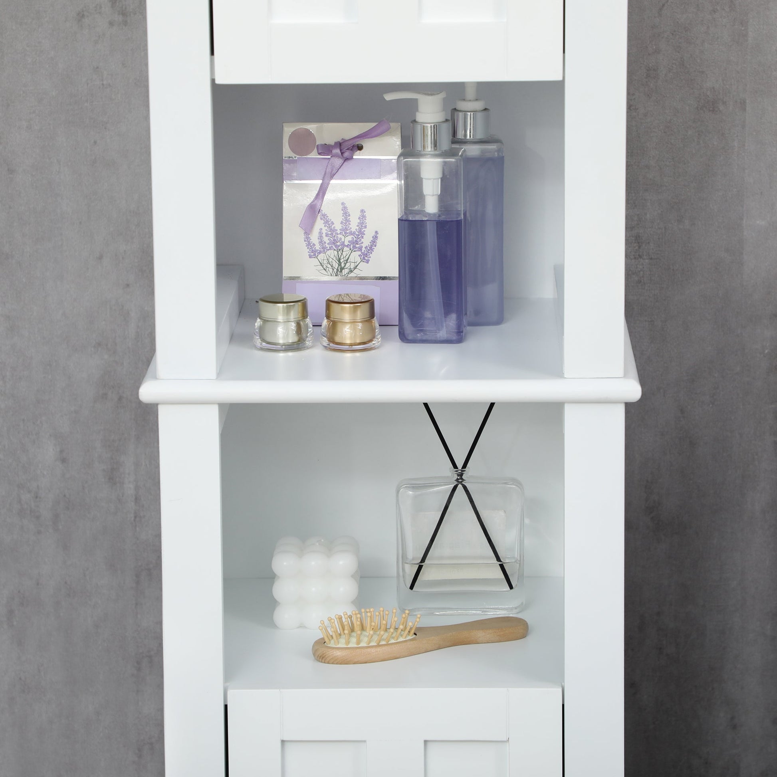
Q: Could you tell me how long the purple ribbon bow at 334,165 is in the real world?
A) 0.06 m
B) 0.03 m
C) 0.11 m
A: C) 0.11 m
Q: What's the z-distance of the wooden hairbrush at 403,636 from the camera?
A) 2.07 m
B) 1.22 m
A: B) 1.22 m
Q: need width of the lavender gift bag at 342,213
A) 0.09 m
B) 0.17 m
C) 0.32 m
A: A) 0.09 m
